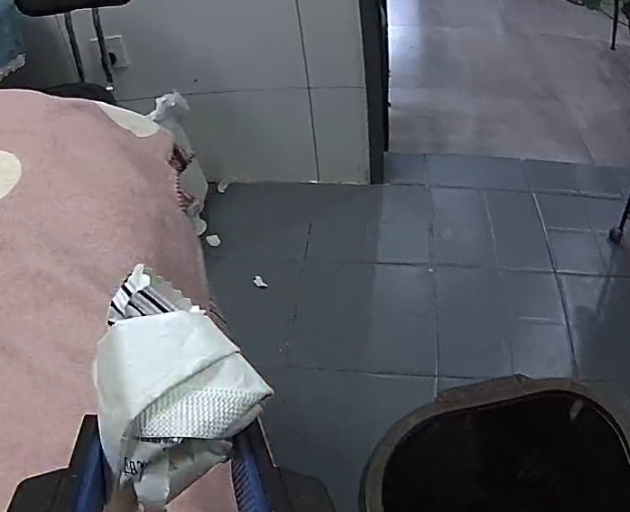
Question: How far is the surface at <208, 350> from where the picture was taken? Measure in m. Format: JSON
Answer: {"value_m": 0.109}

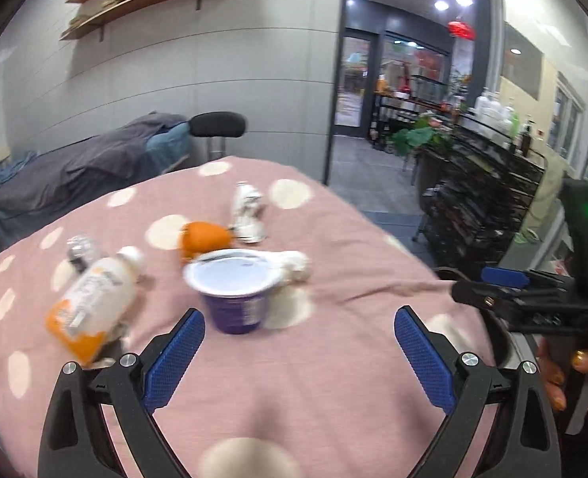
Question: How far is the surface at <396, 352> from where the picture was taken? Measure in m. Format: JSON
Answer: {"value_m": 0.177}

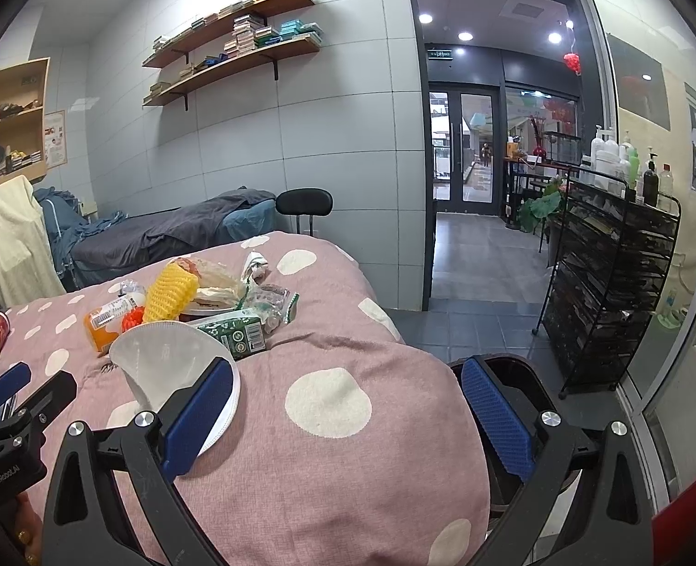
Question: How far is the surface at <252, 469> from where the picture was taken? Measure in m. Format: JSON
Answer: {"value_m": 0.153}

